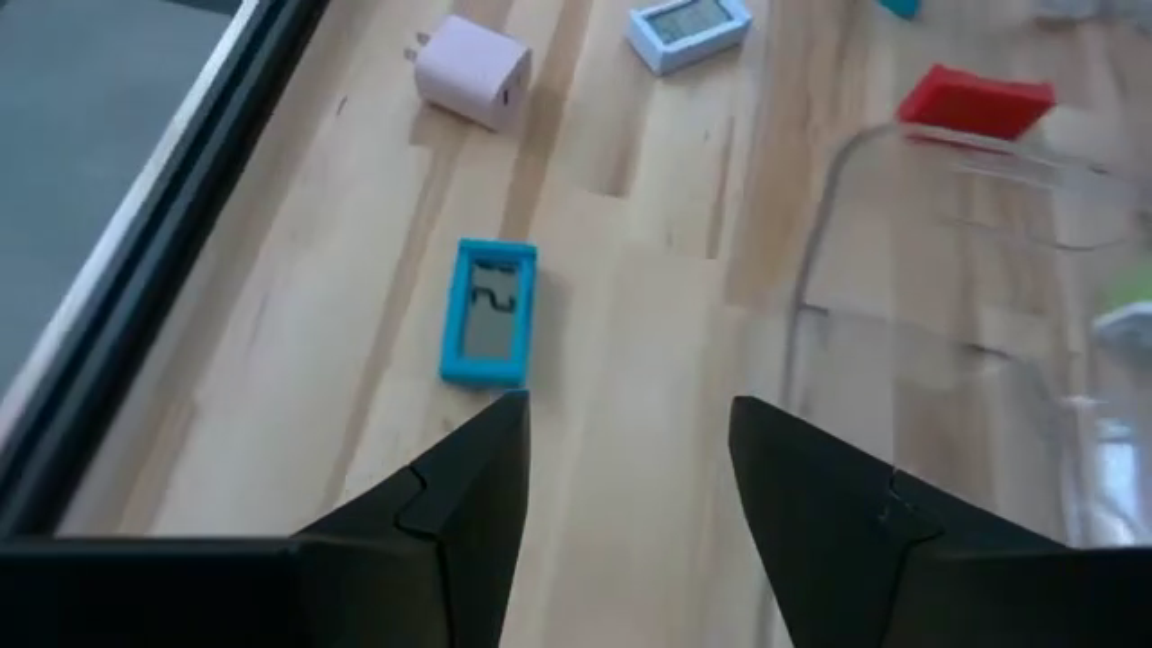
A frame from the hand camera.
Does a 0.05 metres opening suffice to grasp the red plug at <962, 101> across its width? Yes.
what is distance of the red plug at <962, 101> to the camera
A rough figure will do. 31 centimetres.
